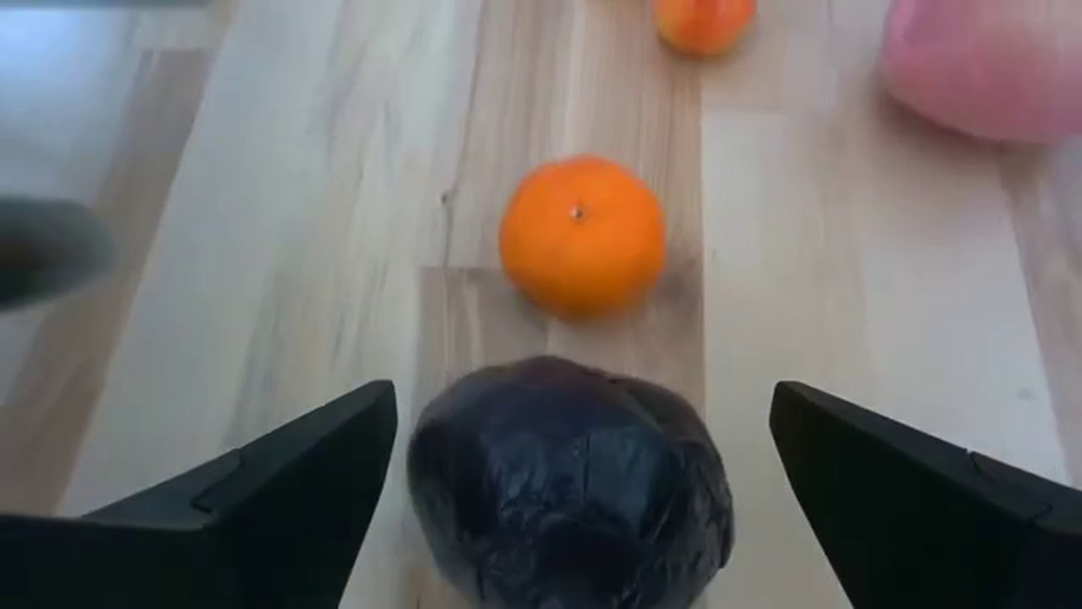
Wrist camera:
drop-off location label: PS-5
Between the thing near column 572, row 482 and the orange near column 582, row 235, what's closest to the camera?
the thing near column 572, row 482
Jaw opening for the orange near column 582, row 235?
1.7 inches
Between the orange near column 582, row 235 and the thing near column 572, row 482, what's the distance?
2.5 inches
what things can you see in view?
there's a dark wrinkled round object, an orange citrus fruit, a small red-orange item, a pink rounded object, some blurry dark shapes on the left and two black gripper fingers.
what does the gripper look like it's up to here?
reaching to grasp a dark round object
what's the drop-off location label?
the drop-off location label is PS-5.
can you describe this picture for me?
a gripper's two black fingers are open around a dark, shiny, wrinkled round object on a pale wooden surface, with an orange fruit and a few blurry items further back.
